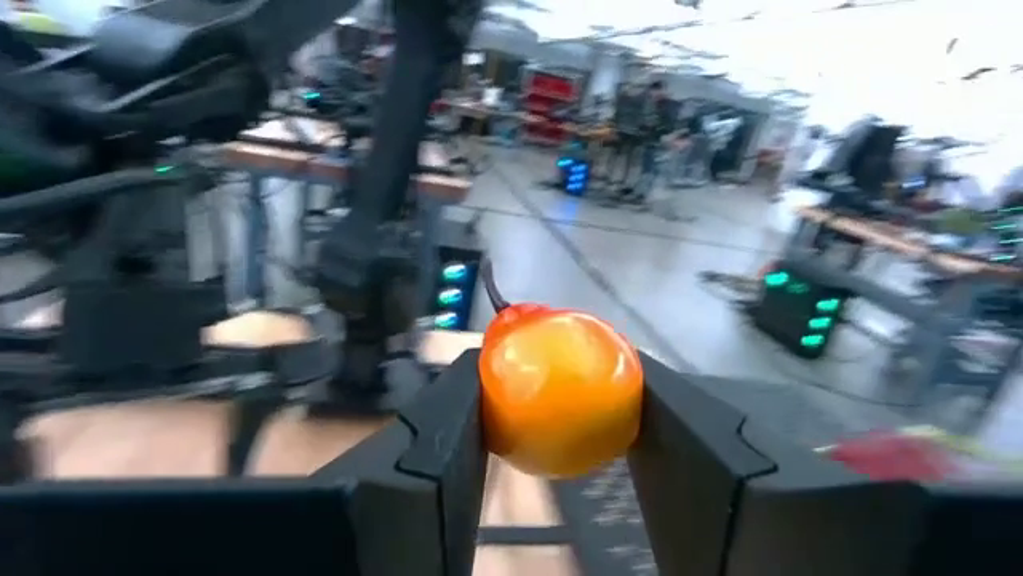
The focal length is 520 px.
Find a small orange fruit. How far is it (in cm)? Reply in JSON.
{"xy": [560, 389], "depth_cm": 8.4}
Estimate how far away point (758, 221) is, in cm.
548.3
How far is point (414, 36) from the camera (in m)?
0.43
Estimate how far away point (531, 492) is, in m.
0.45
